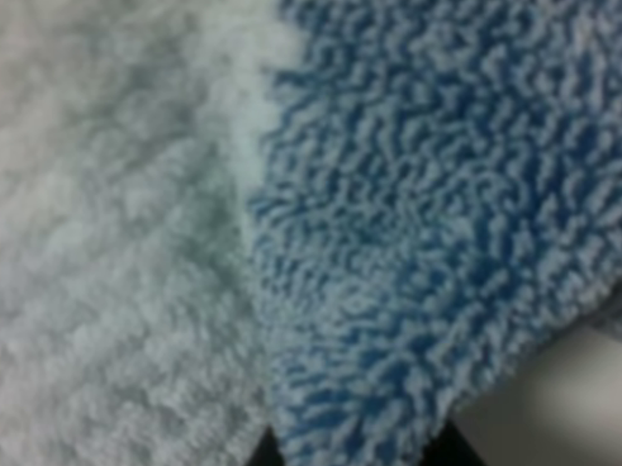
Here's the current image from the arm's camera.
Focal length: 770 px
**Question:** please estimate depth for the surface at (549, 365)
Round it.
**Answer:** Roughly 12 cm.

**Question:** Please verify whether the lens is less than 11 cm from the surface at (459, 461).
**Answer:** Yes.

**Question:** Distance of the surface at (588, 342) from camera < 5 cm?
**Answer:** No.

